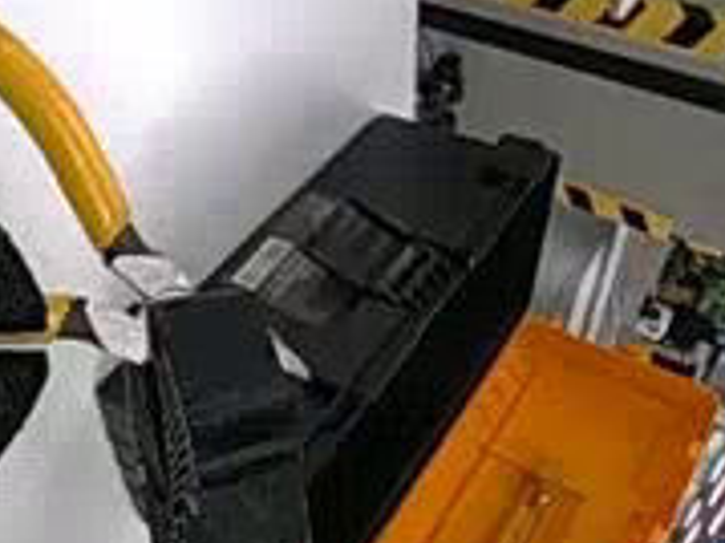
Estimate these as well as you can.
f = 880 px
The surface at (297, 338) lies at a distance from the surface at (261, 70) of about six inches.
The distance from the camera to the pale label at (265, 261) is twenty-two inches.
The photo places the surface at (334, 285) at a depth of twenty-two inches.
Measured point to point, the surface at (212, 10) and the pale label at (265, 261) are six inches apart.
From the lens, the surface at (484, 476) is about twenty-eight inches away.
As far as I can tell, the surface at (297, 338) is twenty inches from the camera.
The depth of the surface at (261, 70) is twenty-one inches.
